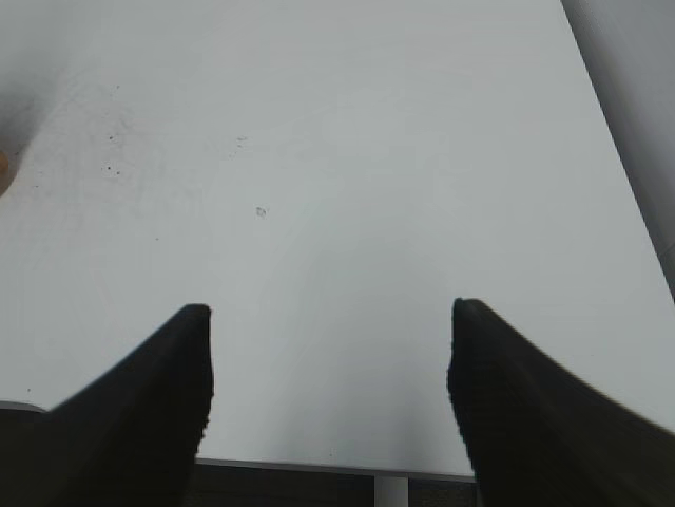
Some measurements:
Which is farther from the spot the photo was taken from, pixel (505, 163) or pixel (382, 404)? Use a full sentence.
Answer: Of pixel (505, 163) and pixel (382, 404), the one farther from the camera is pixel (505, 163).
Which is farther from the spot the photo was taken from, pixel (480, 444) or pixel (355, 293)? Use a full sentence.
Answer: Of pixel (480, 444) and pixel (355, 293), the one farther from the camera is pixel (355, 293).
Which is farther from the spot the photo was taken from, pixel (479, 268) or pixel (236, 371)? Use a full sentence.
Answer: Of pixel (479, 268) and pixel (236, 371), the one farther from the camera is pixel (479, 268).
